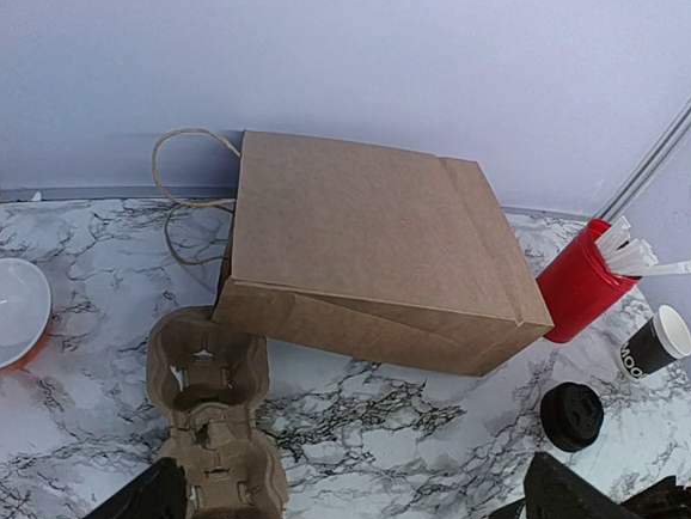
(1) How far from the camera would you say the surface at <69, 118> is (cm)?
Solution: 38.5
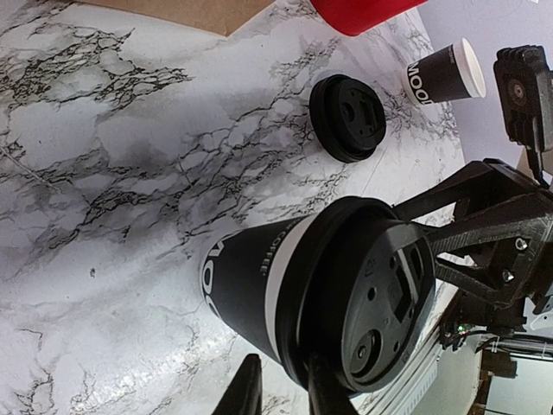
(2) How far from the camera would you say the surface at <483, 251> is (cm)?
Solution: 16.3
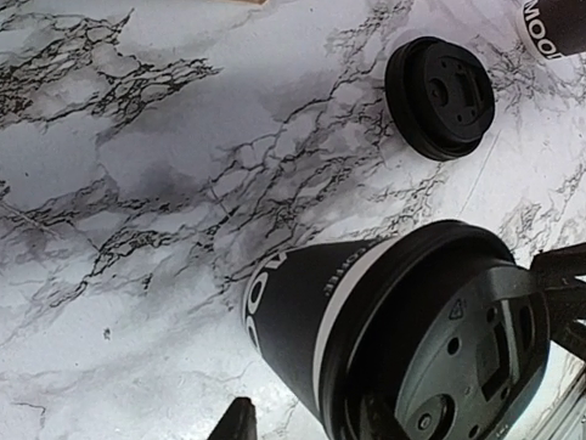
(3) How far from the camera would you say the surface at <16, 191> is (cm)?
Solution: 15.9
